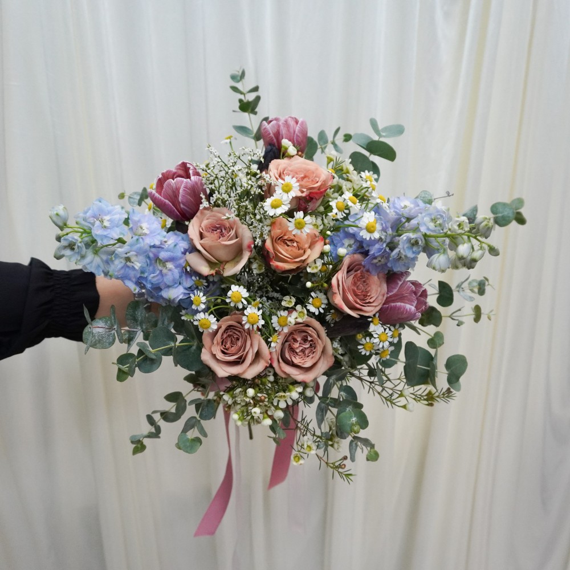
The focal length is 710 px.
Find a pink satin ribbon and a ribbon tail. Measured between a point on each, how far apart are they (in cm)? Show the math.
Pink satin ribbon: pixel (228, 479), depth ≈ 72.5 cm
Ribbon tail: pixel (219, 497), depth ≈ 73.2 cm
Difference across the image ≈ 2.3 cm
Depth difference = 73.2 − 72.5 = 0.7 cm
Total distance = √(difference across the image² + depth difference²) = √(2.3² + 0.7²) = 2.4 cm
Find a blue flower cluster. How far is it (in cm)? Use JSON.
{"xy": [133, 252], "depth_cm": 54.9}
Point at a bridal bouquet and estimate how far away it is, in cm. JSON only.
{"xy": [283, 286], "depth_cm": 62.4}
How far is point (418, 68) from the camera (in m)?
0.83
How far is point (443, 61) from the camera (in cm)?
82.6
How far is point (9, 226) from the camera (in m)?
0.78
